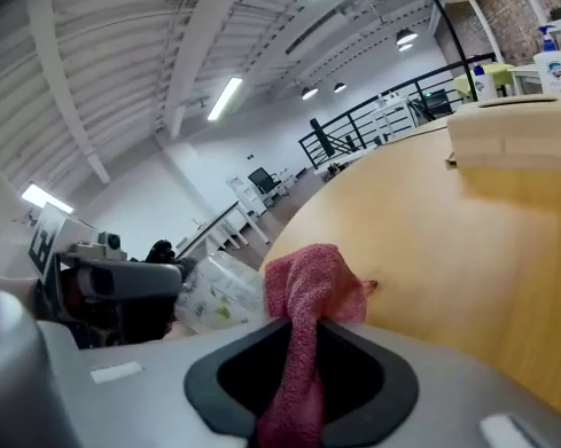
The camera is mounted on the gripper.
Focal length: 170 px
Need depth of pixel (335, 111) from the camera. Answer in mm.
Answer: Around 4727 mm.
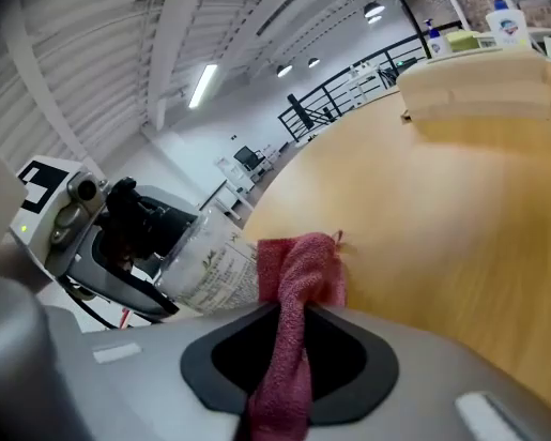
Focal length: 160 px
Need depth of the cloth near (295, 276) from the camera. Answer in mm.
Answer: Around 105 mm.
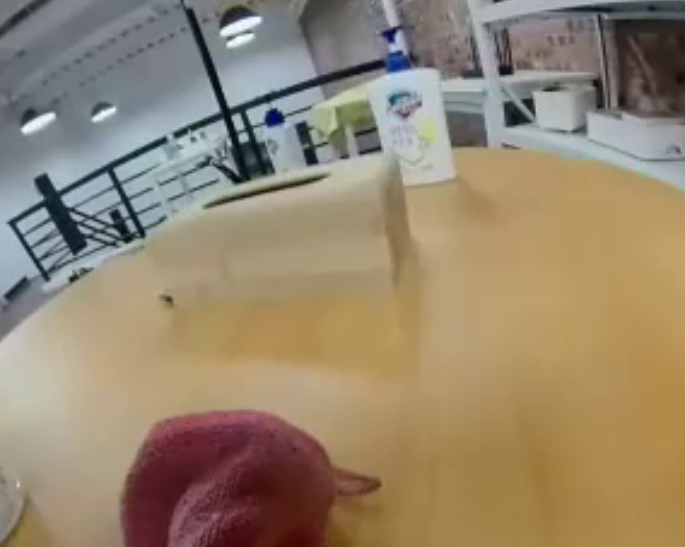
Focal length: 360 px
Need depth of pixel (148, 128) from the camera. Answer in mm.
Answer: Around 4845 mm.
